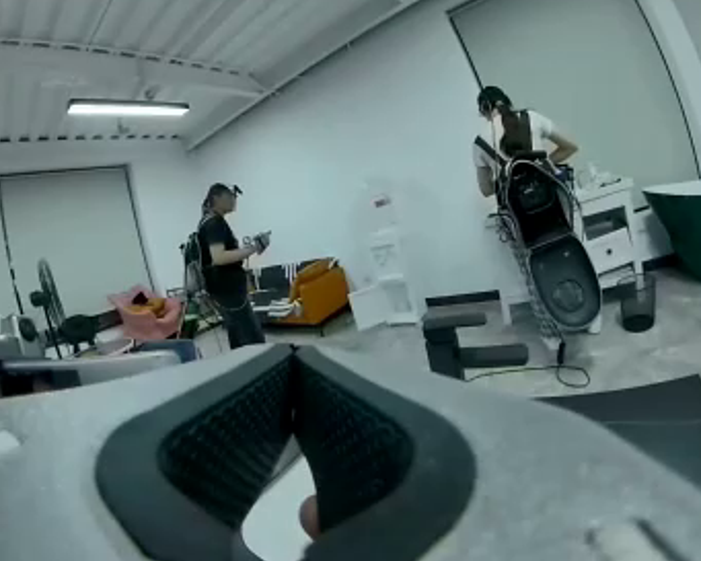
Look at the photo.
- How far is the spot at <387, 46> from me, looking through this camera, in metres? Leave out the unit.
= 2.34
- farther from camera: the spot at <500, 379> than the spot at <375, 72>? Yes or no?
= No
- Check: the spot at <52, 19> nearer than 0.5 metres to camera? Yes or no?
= No
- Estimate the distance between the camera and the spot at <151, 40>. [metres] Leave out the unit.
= 1.61
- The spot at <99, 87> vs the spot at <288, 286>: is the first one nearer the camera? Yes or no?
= Yes
